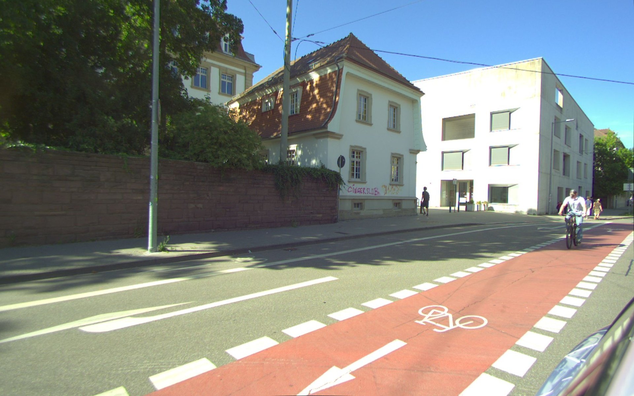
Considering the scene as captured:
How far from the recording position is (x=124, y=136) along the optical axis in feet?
34.1

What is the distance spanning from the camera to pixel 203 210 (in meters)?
11.2

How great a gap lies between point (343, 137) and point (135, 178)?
10455mm

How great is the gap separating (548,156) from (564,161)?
6663 mm

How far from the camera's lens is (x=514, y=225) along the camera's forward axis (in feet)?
58.1

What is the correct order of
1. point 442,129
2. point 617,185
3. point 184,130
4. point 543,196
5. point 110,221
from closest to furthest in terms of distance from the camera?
point 110,221, point 184,130, point 543,196, point 442,129, point 617,185

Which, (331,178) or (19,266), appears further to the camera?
(331,178)

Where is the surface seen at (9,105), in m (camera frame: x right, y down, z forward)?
(-9.09, -2.57, 9.84)

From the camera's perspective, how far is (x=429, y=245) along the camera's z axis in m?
10.2

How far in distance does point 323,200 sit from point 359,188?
12.5ft

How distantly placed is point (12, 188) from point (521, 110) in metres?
35.8

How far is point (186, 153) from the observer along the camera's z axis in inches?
433

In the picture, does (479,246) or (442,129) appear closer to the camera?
(479,246)

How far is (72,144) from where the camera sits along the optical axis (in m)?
9.63

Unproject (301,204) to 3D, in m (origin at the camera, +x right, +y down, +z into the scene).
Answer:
(-0.50, 0.42, 14.19)

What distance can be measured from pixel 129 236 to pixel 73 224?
141 centimetres

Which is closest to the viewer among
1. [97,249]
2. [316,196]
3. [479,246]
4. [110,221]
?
[97,249]

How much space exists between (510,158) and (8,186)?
1390 inches

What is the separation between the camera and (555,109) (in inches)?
1265

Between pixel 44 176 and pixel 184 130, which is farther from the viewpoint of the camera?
pixel 184 130

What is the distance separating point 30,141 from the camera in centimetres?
960

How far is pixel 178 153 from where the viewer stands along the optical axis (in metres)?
11.4

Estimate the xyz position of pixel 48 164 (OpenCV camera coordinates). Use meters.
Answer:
(-6.75, -0.74, 8.37)
